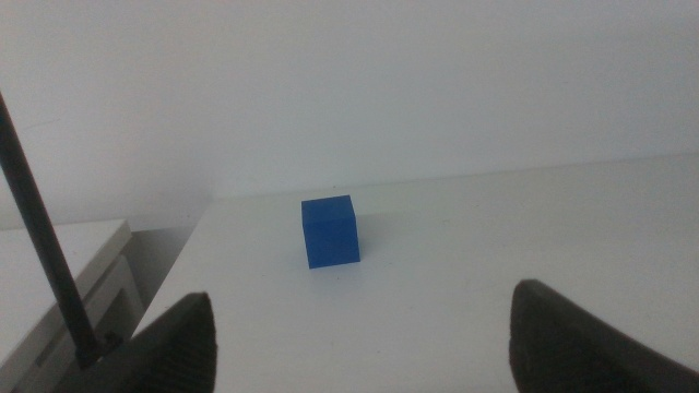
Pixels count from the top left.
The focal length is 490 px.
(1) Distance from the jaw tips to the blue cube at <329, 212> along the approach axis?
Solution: 34.9 centimetres along the approach axis.
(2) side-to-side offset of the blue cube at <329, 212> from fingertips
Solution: Something like 2.3 centimetres to the left.
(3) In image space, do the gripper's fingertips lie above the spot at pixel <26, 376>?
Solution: Yes.
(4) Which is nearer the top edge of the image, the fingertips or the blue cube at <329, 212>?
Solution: The blue cube at <329, 212> is closer to the top edge than the fingertips.
